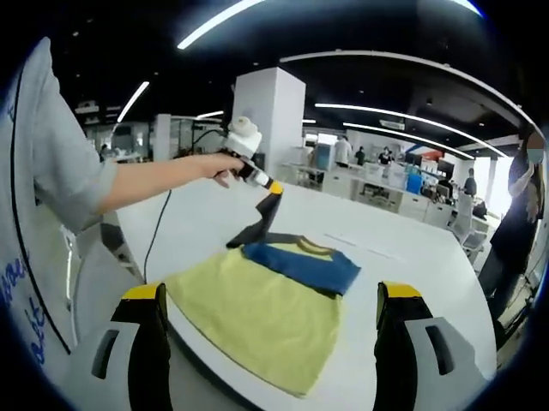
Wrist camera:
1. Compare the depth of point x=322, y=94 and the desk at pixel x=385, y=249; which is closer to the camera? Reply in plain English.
From the camera's viewpoint, the closer of point x=322, y=94 and the desk at pixel x=385, y=249 is the desk at pixel x=385, y=249.
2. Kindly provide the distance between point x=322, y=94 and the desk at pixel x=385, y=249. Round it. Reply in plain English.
The real-world distance between point x=322, y=94 and the desk at pixel x=385, y=249 is approximately 4.7 metres.
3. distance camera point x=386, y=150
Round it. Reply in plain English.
Point x=386, y=150 lies at roughly 5.1 metres from the camera.
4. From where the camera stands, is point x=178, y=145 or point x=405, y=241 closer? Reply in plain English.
Of point x=178, y=145 and point x=405, y=241, the one in front from the camera's view is point x=405, y=241.
